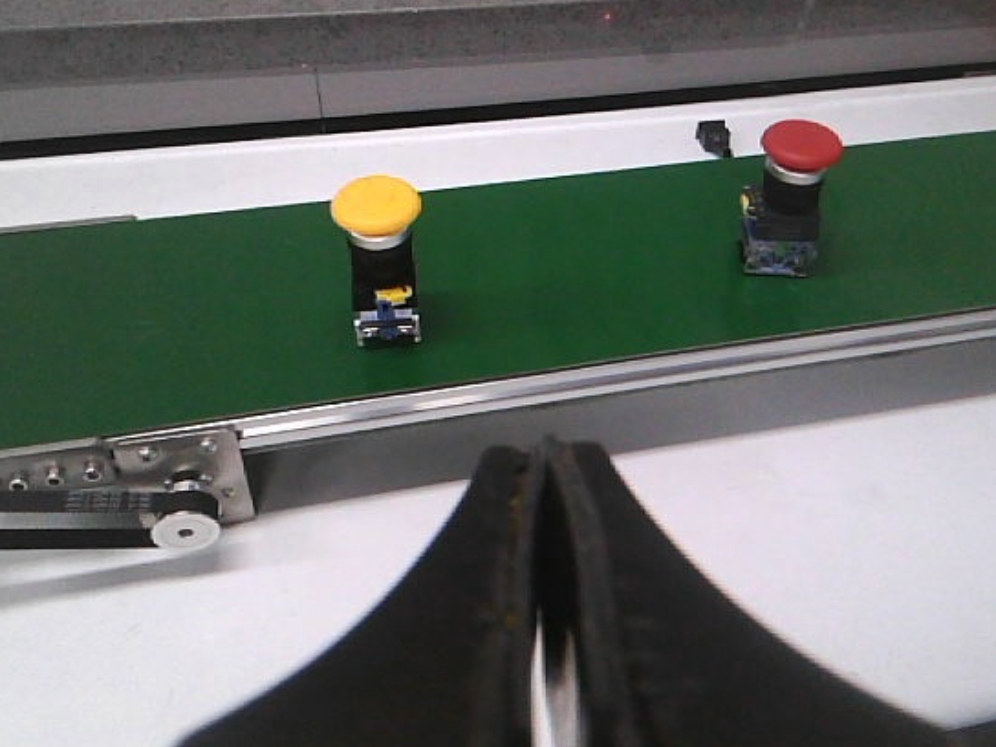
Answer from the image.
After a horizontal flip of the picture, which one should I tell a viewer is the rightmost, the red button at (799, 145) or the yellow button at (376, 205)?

the yellow button

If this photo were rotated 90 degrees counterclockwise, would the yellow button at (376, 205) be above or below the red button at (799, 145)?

below

